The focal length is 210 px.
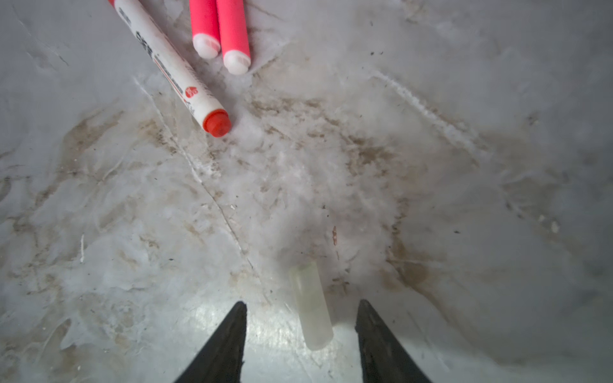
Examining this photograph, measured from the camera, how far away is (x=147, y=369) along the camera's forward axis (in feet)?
0.451

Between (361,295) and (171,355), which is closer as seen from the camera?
(361,295)

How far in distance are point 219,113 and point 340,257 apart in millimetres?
99

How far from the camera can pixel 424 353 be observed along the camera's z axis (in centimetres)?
10.5

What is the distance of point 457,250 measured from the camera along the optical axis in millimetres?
104

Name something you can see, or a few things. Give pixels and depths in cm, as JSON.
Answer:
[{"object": "table", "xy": [464, 199], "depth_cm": 10.4}, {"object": "pen cap", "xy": [311, 298], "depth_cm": 11.7}]

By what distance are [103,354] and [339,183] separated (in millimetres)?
190

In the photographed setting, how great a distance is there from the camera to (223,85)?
133 millimetres

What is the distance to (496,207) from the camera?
101 millimetres

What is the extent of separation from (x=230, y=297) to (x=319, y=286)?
0.177 ft

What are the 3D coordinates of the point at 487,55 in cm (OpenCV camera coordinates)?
(9.0, -6.1, 10.4)

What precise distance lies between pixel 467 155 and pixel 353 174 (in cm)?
5.4

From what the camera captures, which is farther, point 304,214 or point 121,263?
point 121,263

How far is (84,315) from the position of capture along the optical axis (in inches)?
5.88

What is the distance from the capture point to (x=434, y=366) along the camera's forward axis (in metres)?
0.104

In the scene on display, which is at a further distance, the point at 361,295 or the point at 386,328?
the point at 361,295

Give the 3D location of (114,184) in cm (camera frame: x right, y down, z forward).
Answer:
(-13.0, -0.4, 14.8)

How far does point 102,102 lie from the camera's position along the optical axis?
152 mm
